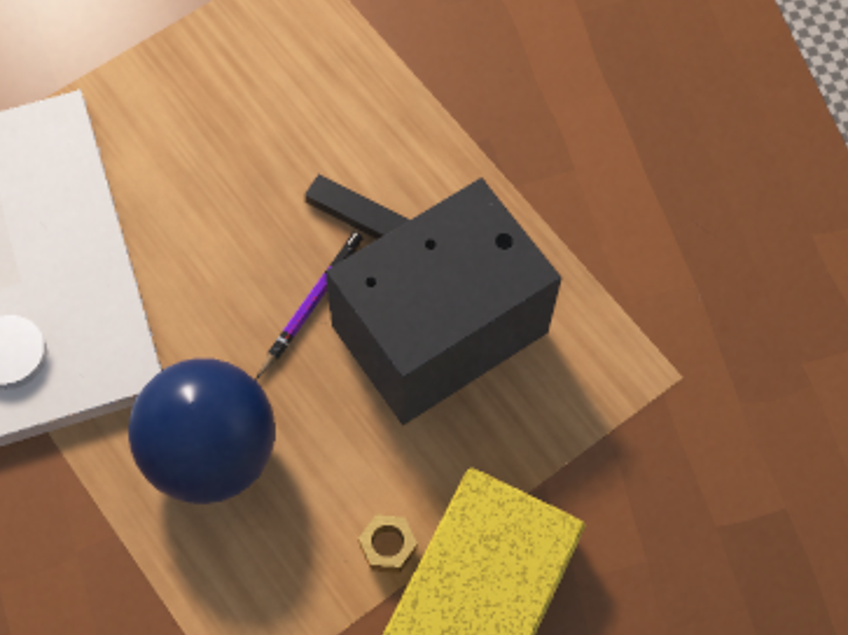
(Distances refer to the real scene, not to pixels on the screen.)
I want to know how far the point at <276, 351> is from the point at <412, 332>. 9.8 centimeters
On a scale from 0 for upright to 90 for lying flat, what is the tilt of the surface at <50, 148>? 90 degrees
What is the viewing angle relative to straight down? 24 degrees
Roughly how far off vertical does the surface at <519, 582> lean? 90 degrees
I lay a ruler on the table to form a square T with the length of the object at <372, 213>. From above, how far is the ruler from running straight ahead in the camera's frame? 29 degrees
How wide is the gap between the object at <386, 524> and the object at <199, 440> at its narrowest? 5.9 centimeters
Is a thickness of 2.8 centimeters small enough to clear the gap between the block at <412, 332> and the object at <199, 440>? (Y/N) Y
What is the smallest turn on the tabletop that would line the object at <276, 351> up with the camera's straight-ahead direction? 30 degrees
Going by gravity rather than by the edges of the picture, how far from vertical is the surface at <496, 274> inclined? 90 degrees
